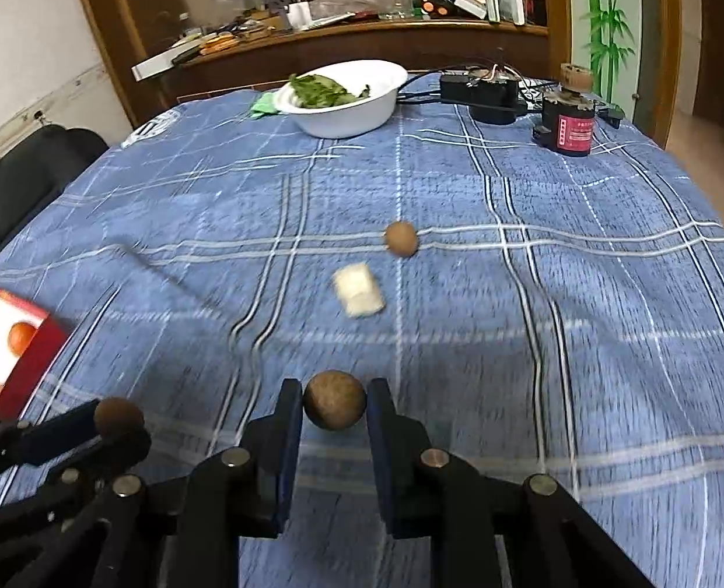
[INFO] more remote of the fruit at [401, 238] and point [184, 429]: The fruit at [401, 238]
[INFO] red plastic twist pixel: No red plastic twist in this image
